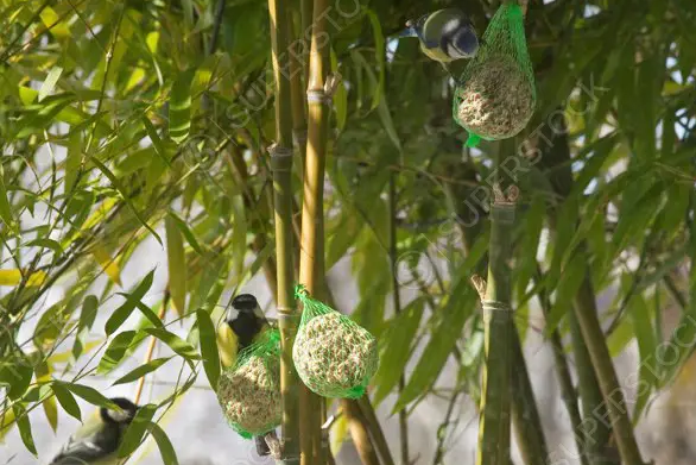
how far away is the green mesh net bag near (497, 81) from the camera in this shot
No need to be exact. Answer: The depth is 116 centimeters.
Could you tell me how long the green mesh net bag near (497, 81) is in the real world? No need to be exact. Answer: It's 10 centimeters long.
